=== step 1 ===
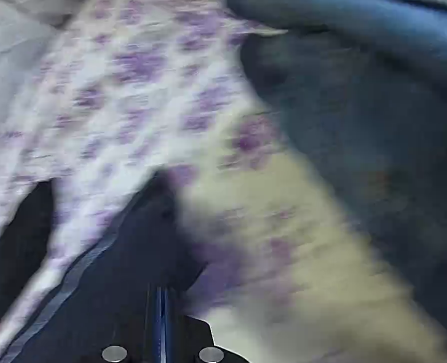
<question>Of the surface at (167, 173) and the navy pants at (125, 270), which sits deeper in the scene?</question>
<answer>Probably the surface at (167, 173).</answer>
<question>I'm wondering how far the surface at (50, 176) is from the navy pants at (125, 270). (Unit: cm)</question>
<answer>approx 36.9 centimetres</answer>
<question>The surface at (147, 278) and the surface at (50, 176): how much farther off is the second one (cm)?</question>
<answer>The surface at (50, 176) sits 29.5 centimetres further back.</answer>
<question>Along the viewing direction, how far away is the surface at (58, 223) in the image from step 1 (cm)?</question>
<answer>Maybe 40.3 centimetres.</answer>
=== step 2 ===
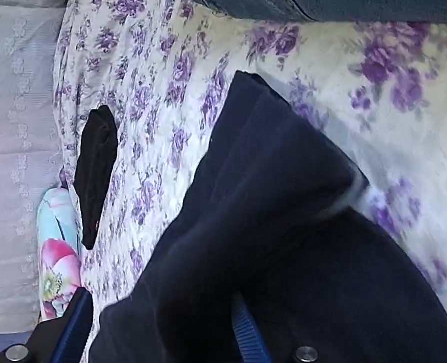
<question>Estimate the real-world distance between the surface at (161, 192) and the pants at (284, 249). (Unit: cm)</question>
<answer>It's about 22.4 centimetres.</answer>
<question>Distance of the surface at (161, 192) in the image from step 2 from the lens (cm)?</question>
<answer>The camera is 32.2 centimetres from the surface at (161, 192) in the image from step 2.</answer>
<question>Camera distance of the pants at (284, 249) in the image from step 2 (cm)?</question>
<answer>That's 11.7 centimetres.</answer>
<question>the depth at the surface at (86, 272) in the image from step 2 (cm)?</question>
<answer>68.4 centimetres or so.</answer>
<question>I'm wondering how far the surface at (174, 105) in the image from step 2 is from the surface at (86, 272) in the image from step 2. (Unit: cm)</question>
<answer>The distance is about 55.5 centimetres.</answer>
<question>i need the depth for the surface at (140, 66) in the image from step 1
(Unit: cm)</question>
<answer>41.8 centimetres, roughly.</answer>
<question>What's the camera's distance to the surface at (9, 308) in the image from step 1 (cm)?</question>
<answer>Somewhere near 37.4 centimetres.</answer>
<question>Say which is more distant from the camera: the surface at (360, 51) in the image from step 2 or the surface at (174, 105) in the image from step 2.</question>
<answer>The surface at (174, 105) in the image from step 2 is deeper.</answer>
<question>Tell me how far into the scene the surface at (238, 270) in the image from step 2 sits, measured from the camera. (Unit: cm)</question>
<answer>Around 11.4 centimetres.</answer>
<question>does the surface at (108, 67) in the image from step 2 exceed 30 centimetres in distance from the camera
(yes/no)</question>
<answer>Yes.</answer>
